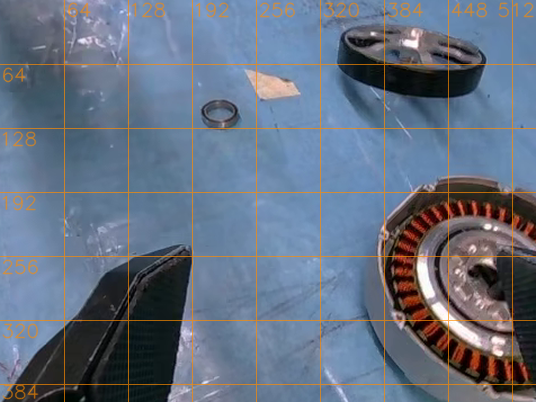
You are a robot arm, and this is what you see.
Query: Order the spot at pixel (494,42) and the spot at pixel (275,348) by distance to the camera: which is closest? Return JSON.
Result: {"value": "spot at pixel (275,348)"}
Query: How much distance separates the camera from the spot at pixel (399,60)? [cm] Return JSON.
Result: {"value_cm": 26.6}
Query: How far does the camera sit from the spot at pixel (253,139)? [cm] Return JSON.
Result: {"value_cm": 23.9}
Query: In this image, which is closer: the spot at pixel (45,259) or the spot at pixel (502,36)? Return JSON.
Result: {"value": "spot at pixel (45,259)"}
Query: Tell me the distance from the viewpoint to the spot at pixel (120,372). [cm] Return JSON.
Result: {"value_cm": 6.7}
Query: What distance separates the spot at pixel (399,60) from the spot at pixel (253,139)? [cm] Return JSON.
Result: {"value_cm": 10.5}
